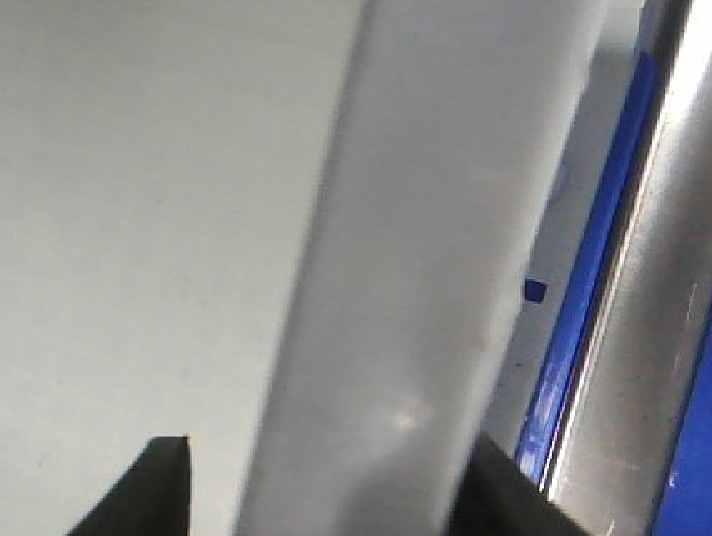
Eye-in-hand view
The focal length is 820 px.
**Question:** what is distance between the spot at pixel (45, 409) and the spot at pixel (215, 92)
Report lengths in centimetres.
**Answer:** around 14 centimetres

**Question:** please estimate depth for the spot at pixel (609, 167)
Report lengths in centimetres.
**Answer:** around 27 centimetres

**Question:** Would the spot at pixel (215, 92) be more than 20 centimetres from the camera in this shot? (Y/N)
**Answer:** Y

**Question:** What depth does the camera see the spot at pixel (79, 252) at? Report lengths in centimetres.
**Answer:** around 32 centimetres

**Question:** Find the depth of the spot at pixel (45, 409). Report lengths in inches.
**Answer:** around 13 inches

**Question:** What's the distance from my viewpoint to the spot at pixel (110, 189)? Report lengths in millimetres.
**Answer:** around 313 millimetres

